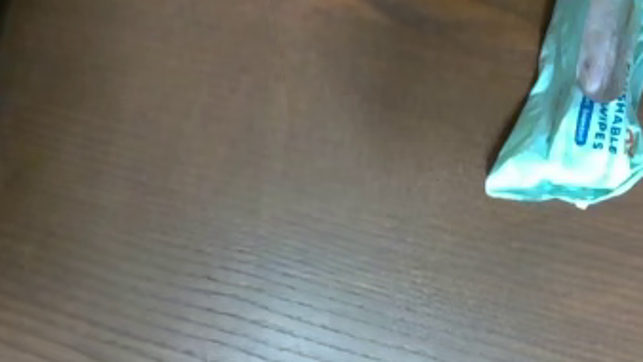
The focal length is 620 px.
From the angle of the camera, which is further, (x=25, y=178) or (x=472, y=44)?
(x=25, y=178)

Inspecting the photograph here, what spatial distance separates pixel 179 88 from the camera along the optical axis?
0.280 meters

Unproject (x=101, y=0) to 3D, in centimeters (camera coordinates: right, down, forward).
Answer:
(-9.5, -7.8, 28.3)

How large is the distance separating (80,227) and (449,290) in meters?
0.166

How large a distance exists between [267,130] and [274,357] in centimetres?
10.0

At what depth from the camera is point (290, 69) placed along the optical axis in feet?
0.896

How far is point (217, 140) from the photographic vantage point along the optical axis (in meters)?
0.278

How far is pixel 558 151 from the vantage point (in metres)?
0.223

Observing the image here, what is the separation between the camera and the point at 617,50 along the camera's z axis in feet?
0.709

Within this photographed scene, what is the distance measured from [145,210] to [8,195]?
0.204 ft

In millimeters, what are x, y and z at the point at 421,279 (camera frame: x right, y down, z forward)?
(44, 43, 268)

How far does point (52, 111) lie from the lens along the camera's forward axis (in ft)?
0.943

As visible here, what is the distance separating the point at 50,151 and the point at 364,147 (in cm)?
13.9

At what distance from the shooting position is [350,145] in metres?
0.271

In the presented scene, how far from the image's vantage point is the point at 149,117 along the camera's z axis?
0.282 meters

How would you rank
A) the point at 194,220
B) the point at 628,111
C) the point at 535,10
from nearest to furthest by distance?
the point at 628,111 → the point at 535,10 → the point at 194,220

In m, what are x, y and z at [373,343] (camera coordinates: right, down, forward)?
(0.024, 0.072, 0.271)

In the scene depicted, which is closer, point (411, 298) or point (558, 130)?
point (558, 130)

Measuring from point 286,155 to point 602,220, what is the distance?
14.1cm

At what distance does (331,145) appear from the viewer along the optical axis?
0.891 feet

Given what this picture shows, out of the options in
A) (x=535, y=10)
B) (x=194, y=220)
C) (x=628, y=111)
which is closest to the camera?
(x=628, y=111)

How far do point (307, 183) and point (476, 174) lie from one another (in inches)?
2.91

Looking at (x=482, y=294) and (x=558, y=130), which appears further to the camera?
(x=482, y=294)
